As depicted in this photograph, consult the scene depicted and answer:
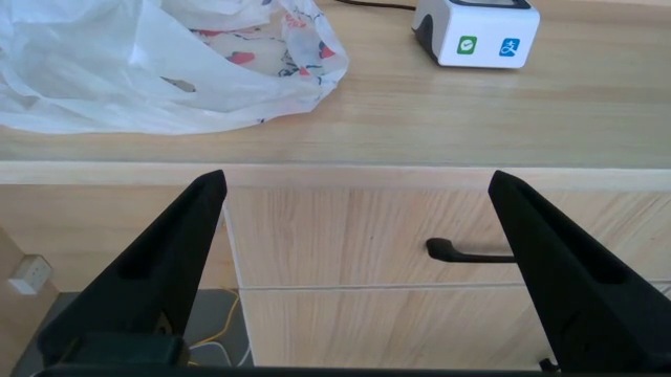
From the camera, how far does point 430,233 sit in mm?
274

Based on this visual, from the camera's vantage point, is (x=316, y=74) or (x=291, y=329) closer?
(x=316, y=74)

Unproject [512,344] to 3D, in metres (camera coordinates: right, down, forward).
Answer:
(0.241, 0.193, 0.441)

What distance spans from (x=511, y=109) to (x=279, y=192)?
0.211 m

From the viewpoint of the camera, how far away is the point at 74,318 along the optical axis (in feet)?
0.209

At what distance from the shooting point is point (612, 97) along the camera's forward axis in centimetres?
32.0

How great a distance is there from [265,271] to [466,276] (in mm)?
188

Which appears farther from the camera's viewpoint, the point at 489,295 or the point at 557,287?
the point at 489,295

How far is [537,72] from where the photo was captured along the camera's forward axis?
0.346m

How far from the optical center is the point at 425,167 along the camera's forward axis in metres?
0.221

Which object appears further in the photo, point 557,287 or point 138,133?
point 138,133

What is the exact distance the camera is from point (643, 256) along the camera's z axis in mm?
331

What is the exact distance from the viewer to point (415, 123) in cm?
26.0

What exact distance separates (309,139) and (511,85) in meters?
0.217

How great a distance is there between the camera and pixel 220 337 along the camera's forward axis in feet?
3.335

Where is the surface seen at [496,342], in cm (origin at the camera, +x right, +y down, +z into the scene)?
(21.6, 18.8, 43.4)
